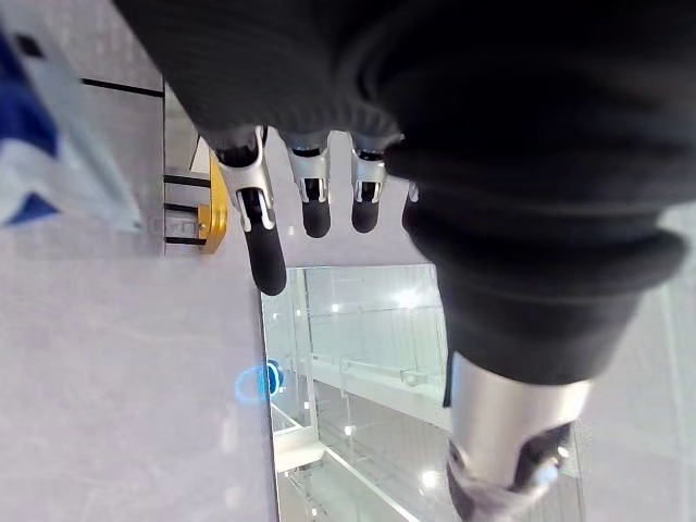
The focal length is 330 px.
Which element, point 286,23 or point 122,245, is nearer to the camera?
point 286,23

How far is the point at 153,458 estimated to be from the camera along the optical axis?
315 mm

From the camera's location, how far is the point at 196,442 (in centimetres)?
33.6

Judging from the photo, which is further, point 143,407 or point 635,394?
point 635,394

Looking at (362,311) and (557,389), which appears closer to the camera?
(557,389)

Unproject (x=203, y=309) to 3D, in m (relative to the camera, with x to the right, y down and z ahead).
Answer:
(-0.164, 0.039, 0.351)

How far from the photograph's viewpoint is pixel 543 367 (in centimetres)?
7.5

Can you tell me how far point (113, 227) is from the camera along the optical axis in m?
0.316

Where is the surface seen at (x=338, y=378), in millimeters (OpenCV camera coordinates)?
(-25, 139, 434)

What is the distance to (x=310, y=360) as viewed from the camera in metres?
0.411

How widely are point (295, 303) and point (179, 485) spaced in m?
0.212

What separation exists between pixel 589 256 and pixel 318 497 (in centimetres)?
44.5

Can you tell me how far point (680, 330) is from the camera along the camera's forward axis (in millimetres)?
640

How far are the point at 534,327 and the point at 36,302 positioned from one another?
0.379 metres

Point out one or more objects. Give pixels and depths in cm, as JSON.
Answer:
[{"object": "tube", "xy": [56, 162], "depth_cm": 29.7}]

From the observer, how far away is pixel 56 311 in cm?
28.8

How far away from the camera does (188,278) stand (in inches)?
13.61

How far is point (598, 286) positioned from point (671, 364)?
0.846 meters
